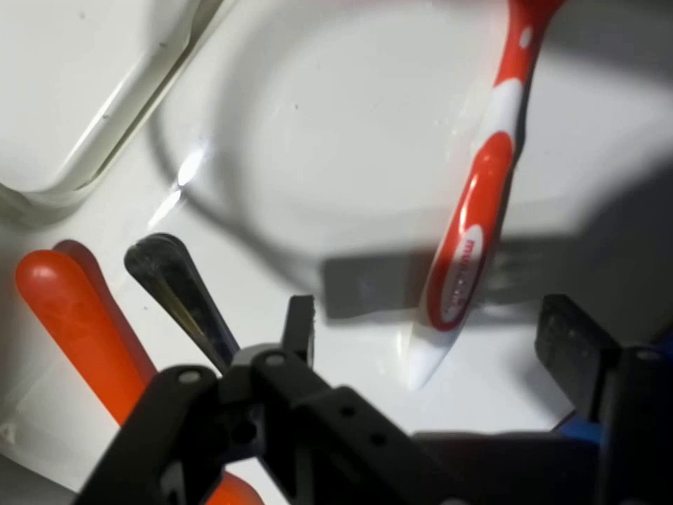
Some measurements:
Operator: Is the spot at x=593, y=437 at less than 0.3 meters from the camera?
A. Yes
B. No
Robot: A
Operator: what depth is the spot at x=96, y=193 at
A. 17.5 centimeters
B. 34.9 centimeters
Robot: A
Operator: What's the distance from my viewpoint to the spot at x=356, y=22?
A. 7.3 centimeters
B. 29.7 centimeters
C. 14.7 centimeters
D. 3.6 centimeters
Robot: C
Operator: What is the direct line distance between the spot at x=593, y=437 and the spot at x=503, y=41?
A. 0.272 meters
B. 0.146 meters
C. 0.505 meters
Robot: B
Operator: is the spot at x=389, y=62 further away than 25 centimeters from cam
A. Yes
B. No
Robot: B
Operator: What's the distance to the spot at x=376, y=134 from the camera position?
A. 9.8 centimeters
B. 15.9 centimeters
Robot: B
